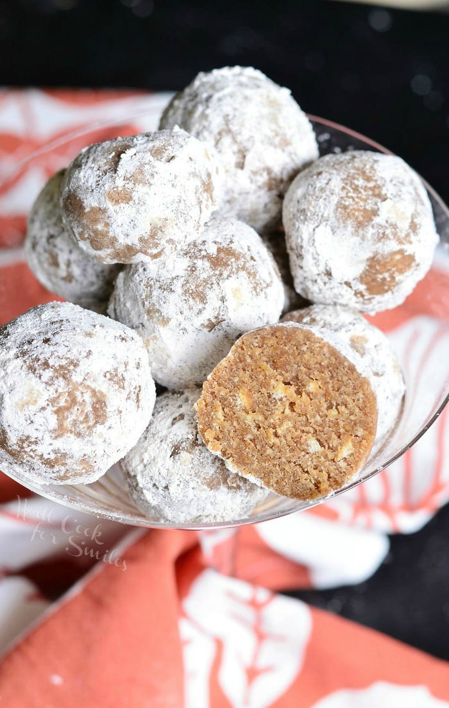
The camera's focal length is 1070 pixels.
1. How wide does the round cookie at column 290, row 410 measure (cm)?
3.1 centimeters
